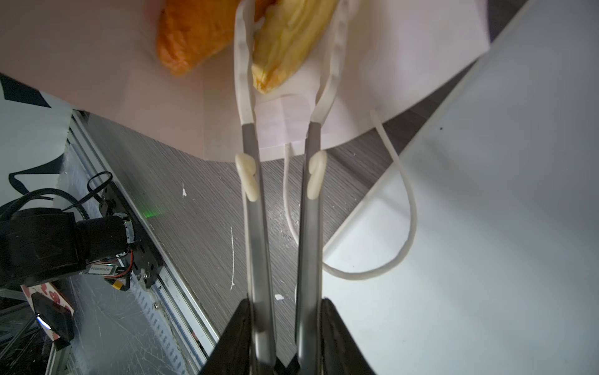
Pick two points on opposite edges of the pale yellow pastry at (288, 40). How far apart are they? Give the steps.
Actual size ~ 3.9 cm
Edge pixels: (262, 26), (310, 52)
Size in the image = sqrt((310 - 262)**2 + (52 - 26)**2) = 55 px
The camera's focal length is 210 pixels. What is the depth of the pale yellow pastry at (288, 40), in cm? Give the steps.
Depth = focal length * actual size / size in the image = 210 * 3.9 / 55 = 14.9 cm
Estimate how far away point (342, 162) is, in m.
0.19
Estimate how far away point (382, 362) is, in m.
0.18
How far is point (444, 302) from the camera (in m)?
0.16
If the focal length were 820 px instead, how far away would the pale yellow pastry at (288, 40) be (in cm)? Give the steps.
Depth = focal length * actual size / size in the image = 820 * 3.9 / 55 = 58.1 cm
